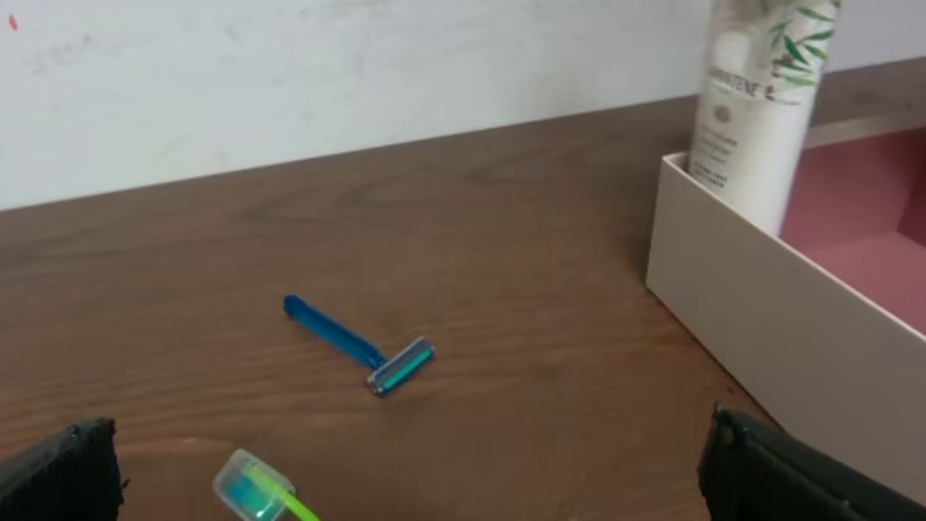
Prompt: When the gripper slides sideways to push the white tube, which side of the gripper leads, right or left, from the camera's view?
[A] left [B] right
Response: B

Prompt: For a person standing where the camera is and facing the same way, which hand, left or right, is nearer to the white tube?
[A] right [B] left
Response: A

